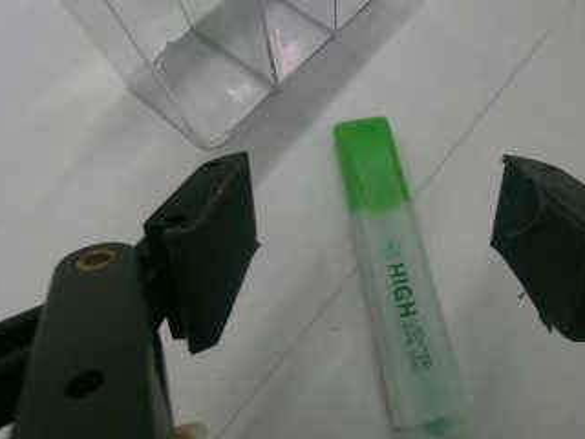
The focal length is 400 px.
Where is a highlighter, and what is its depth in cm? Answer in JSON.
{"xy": [423, 381], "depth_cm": 12.6}
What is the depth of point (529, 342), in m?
0.146
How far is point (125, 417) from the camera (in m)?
0.046
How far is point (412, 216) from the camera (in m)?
0.149
